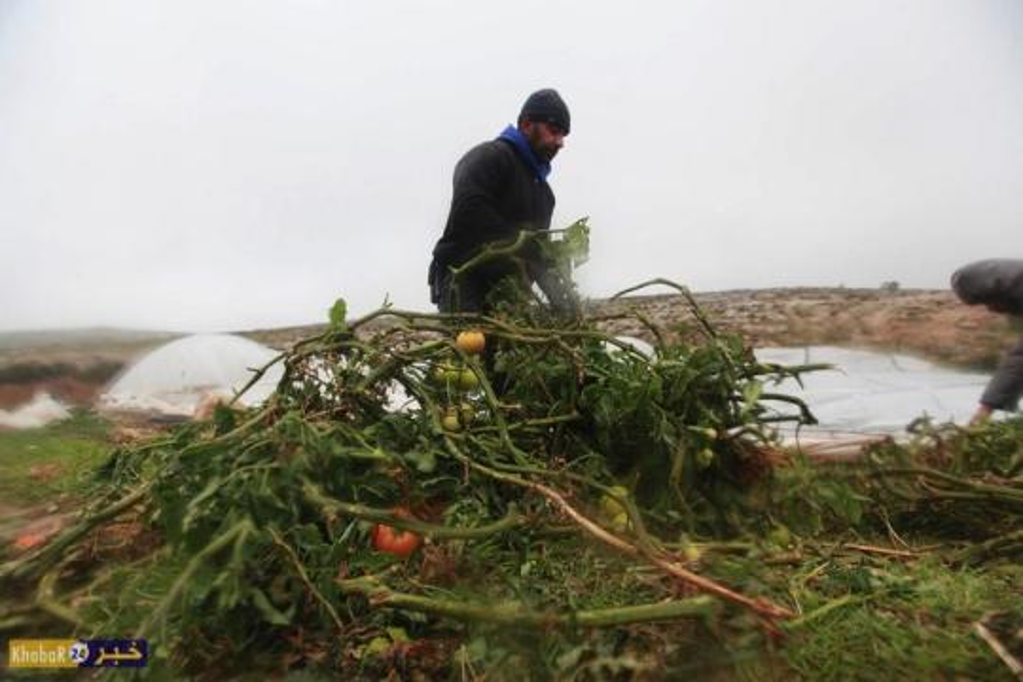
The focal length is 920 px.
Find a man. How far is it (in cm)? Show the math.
Location: (502, 209)
Edge pixels: (465, 311), (546, 89)
Size in the image = √((546 - 465)² + (311 - 89)²) = 236 px
Real size ≈ 77.0 cm
Distance from the camera = focal length · real size / size in the image = 920 · 77.0 / 236 = 300.2 cm
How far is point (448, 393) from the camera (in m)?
2.10
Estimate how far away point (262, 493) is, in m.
1.56
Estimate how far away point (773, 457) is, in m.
2.04
